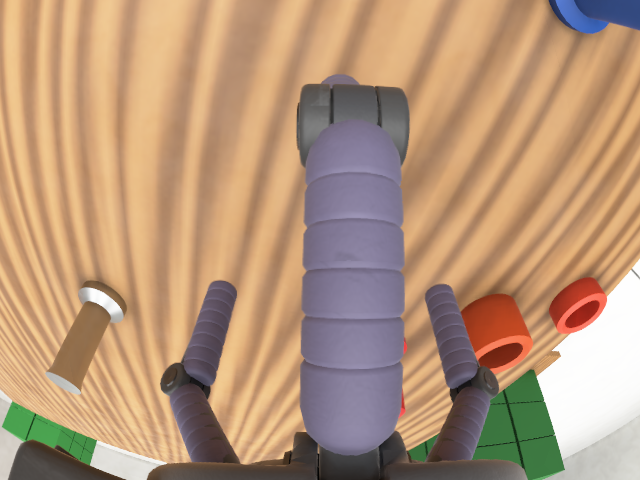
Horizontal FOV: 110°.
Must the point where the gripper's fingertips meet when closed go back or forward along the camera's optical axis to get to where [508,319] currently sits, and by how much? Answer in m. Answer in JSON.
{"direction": "forward", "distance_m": 0.067}

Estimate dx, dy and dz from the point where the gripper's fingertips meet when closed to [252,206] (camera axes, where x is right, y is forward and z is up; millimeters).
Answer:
(-41, 43, 18)

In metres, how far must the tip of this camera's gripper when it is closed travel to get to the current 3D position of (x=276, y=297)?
0.10

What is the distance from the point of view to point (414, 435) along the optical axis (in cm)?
42.2

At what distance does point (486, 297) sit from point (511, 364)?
0.06m

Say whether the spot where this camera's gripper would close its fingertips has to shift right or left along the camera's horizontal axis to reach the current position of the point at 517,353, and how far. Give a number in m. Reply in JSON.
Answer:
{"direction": "right", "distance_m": 0.141}

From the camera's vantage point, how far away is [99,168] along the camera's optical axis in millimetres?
157

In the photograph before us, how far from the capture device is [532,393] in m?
1.48

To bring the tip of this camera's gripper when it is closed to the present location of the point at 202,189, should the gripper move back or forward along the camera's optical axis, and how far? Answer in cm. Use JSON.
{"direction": "forward", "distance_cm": 3.6}

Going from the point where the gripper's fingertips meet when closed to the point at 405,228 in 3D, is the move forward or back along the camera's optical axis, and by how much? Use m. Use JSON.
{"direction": "forward", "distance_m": 0.050}

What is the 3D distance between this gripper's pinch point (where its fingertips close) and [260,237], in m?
0.07

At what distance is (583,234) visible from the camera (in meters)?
0.18

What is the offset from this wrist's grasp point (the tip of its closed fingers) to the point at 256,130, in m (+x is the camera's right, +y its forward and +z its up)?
(-0.035, 0.016, 0.051)

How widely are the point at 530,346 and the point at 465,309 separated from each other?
57 mm

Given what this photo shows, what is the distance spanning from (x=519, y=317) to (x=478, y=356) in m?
0.04

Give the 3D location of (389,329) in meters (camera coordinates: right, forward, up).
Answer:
(0.008, 0.038, -0.011)

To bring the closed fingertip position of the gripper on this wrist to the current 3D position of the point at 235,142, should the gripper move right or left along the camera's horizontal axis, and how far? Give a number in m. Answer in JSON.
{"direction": "left", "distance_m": 0.046}

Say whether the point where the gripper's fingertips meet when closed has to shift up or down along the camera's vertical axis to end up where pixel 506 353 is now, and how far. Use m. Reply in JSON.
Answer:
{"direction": "down", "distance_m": 0.086}

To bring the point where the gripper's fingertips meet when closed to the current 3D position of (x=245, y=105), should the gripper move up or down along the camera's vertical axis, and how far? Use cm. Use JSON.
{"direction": "up", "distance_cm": 6.1}

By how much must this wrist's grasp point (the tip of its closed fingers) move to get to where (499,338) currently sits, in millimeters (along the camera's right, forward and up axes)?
(112, 58, -64)
